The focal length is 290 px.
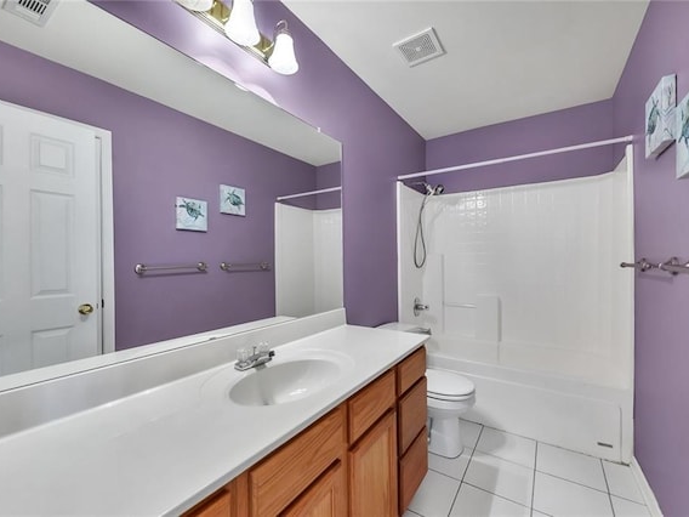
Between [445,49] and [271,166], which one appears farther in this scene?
[445,49]

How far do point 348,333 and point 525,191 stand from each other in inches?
83.1

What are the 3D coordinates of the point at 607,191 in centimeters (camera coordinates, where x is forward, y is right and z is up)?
(223, 205, 52)

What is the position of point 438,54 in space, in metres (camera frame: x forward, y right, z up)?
(1.76, 0.57, 1.24)

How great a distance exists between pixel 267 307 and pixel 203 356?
35cm

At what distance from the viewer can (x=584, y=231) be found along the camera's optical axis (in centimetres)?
235

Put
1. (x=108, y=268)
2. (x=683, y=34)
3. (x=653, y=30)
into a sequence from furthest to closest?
(x=653, y=30)
(x=683, y=34)
(x=108, y=268)

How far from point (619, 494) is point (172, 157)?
2565mm

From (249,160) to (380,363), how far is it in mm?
1018

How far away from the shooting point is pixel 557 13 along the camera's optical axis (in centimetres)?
147

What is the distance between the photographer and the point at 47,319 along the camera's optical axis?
2.58ft

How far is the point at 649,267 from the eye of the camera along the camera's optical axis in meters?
1.27

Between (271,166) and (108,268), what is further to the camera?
(271,166)

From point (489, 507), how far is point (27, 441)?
179cm

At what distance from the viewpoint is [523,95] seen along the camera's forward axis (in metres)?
2.21

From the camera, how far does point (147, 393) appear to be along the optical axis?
887mm

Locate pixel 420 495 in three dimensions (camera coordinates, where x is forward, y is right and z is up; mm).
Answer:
(1504, 396, -1232)

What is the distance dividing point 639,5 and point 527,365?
2.41 meters

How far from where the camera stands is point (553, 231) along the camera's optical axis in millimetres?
2464

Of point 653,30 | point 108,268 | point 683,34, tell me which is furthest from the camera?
point 653,30

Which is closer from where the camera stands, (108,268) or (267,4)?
(108,268)

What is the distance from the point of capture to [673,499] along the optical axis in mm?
1153

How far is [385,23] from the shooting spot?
5.08 feet
